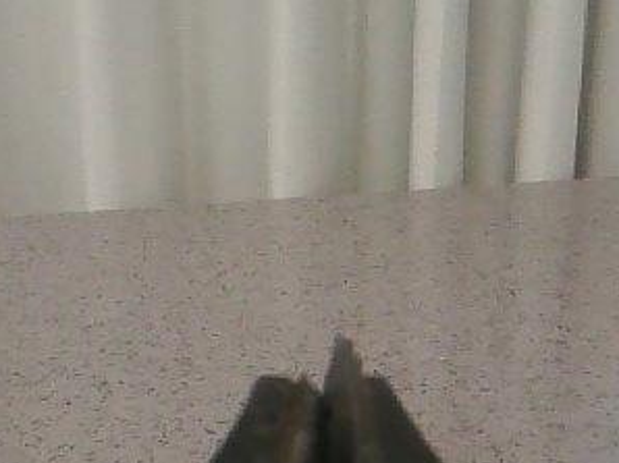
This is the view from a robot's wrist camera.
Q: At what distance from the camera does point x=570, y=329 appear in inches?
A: 21.7 in
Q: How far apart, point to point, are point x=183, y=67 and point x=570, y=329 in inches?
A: 13.3 in
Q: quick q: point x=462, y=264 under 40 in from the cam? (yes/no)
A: Yes
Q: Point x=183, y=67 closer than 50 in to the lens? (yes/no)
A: Yes
